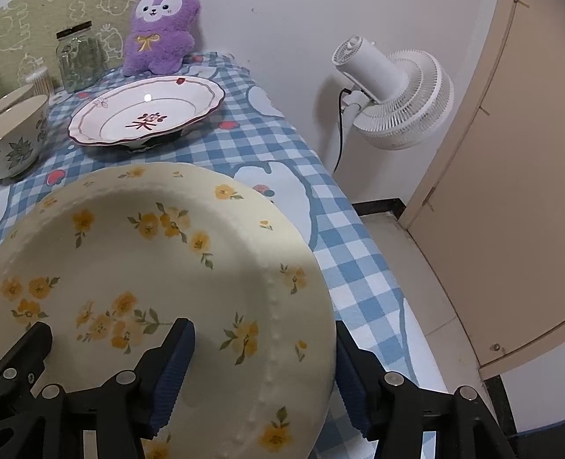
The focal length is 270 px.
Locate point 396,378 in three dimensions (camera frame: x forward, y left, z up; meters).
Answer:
(0.072, -0.039, -0.047)

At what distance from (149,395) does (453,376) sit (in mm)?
1203

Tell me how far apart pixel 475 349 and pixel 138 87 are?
142.5 cm

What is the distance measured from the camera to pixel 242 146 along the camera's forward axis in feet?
0.82

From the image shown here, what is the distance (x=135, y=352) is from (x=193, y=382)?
3.5 centimetres

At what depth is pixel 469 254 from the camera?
0.92m

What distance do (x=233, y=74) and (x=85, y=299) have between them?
385mm

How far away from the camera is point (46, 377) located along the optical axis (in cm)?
8.3

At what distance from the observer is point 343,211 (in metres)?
0.21

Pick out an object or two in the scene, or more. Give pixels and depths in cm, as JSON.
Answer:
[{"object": "white floor fan", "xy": [392, 92], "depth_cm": 50.6}]

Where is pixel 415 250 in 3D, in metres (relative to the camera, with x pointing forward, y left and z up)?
(1.201, -0.650, -0.088)

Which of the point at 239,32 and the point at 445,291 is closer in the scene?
the point at 239,32

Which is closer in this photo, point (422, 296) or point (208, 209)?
point (208, 209)

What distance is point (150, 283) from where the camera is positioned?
0.14 m

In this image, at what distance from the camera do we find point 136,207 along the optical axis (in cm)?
14.2

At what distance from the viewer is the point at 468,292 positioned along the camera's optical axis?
3.088ft

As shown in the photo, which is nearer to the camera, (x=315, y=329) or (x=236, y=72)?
(x=315, y=329)

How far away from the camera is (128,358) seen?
0.11 meters
